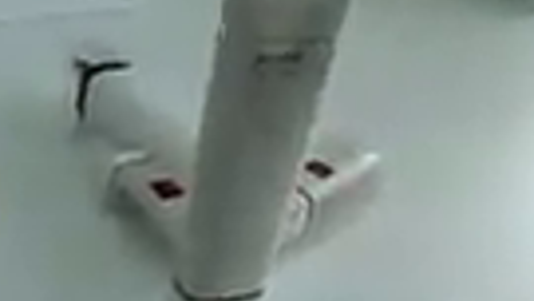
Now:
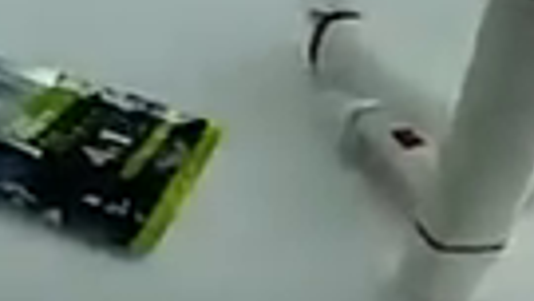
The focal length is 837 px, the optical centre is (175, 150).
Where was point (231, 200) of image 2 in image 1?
[3, 265]
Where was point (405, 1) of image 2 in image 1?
[182, 39]
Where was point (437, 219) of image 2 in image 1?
[190, 274]
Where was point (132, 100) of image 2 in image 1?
out of view
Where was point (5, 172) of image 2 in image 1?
out of view
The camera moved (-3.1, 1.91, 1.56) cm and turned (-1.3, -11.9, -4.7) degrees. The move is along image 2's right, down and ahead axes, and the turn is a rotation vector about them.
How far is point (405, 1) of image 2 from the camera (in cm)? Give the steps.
Match in image 1: (182, 39)
Lens distortion: too large to triangulate
Depth ≈ 64.2 cm
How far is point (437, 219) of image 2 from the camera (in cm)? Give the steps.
Match in image 1: (190, 274)
Lens distortion: too large to triangulate
Depth ≈ 32.3 cm
